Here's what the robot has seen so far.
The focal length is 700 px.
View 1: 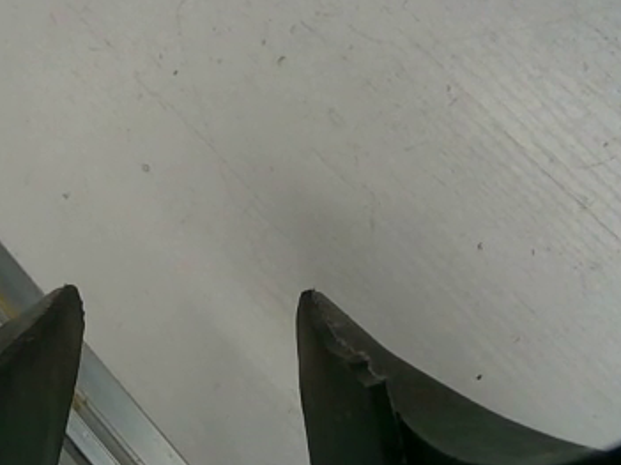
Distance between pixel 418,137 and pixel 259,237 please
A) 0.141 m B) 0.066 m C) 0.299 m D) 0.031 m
B) 0.066 m
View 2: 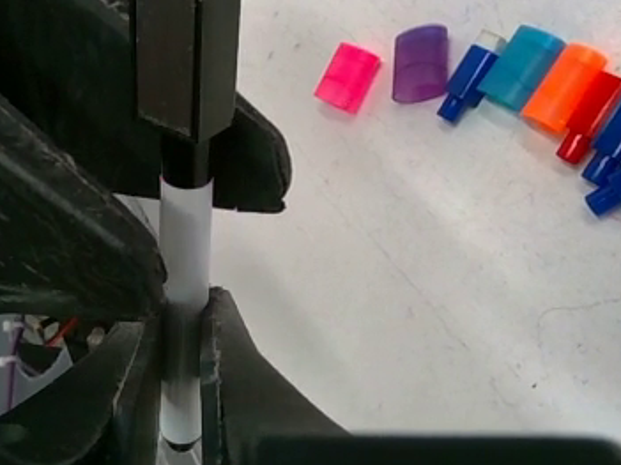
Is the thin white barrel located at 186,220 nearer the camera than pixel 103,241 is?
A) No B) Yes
A) No
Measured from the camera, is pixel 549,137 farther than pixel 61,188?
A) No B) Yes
B) Yes
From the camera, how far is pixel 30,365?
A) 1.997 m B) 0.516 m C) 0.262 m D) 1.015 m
B) 0.516 m
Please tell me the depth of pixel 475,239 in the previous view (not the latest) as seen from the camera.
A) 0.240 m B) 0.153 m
A) 0.240 m
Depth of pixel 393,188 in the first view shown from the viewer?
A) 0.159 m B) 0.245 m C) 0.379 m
B) 0.245 m
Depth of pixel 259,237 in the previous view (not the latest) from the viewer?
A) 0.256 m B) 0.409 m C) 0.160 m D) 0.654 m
A) 0.256 m
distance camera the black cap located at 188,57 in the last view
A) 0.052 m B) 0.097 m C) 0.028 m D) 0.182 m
B) 0.097 m
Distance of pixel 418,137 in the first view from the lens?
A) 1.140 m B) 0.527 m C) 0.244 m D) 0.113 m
C) 0.244 m
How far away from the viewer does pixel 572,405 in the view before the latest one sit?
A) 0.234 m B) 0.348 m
A) 0.234 m
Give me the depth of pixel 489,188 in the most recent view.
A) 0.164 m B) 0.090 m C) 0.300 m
C) 0.300 m
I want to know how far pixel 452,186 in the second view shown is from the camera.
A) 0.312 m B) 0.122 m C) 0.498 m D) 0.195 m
A) 0.312 m
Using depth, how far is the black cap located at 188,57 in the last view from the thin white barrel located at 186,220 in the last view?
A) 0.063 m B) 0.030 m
B) 0.030 m
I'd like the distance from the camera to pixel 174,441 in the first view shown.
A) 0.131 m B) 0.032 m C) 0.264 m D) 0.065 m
C) 0.264 m
